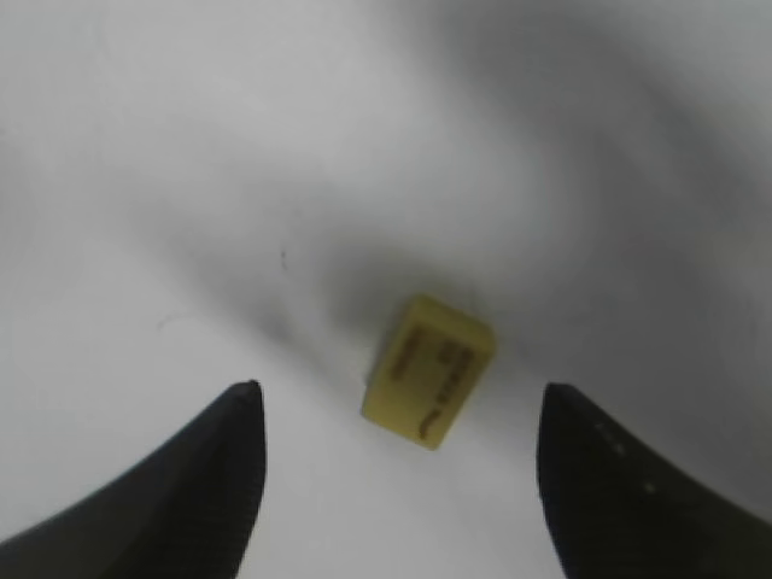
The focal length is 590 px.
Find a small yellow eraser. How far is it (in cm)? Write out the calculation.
Position in the image: (428, 372)
Opposite edges: (396, 433), (458, 310)
Size in the image = √((458 − 396)² + (433 − 310)²) = 138 px
Real size ≈ 3.5 cm
Distance from the camera = focal length × real size / size in the image = 590 × 3.5 / 138 = 15.0 cm
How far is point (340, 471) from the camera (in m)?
0.170
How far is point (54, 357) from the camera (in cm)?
16.6
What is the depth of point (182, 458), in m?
0.087
